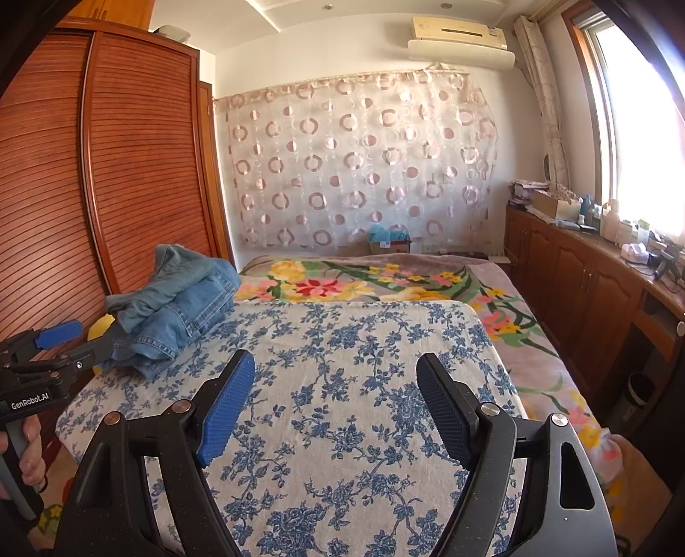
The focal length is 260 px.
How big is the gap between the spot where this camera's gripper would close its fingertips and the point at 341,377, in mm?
230

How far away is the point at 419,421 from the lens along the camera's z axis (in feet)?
0.849

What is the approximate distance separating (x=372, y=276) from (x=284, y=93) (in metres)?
1.741

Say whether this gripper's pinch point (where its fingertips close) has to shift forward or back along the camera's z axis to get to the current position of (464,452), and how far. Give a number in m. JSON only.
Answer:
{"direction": "back", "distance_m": 0.068}

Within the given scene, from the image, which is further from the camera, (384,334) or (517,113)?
(517,113)

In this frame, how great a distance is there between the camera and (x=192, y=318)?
14.60 inches

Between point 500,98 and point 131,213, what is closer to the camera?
point 131,213

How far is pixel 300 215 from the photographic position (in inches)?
87.13

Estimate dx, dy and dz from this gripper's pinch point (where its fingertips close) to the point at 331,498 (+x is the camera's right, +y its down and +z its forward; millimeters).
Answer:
(-5, 162, 56)

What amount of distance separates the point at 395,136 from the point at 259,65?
1.405 m

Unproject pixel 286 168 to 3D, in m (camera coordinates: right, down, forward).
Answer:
(-0.410, -0.977, 2.053)

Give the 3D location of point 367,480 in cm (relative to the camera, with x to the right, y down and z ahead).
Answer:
(3.1, 18.7, 20.1)

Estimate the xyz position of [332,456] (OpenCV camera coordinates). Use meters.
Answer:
(-0.003, 0.177, 0.231)

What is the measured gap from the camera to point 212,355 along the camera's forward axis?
0.400 metres

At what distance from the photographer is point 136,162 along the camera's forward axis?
780mm

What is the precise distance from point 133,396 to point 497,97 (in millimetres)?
2631

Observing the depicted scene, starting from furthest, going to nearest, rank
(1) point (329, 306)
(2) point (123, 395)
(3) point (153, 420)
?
(1) point (329, 306)
(2) point (123, 395)
(3) point (153, 420)

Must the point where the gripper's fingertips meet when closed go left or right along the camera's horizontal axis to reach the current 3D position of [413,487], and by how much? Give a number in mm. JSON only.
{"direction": "right", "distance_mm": 72}

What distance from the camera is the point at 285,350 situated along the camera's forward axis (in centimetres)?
40.6

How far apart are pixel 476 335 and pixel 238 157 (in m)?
2.350

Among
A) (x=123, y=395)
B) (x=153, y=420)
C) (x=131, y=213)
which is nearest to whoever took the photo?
(x=153, y=420)

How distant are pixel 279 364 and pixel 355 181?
191.3cm

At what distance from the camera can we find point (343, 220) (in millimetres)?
2171

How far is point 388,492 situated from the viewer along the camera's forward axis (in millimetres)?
185

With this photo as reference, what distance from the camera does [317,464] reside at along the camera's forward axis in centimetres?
22.2

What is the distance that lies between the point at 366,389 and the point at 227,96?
8.600ft
